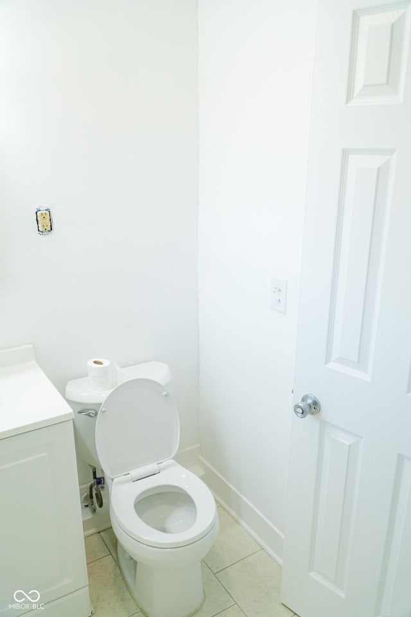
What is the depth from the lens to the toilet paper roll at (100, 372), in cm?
200.8
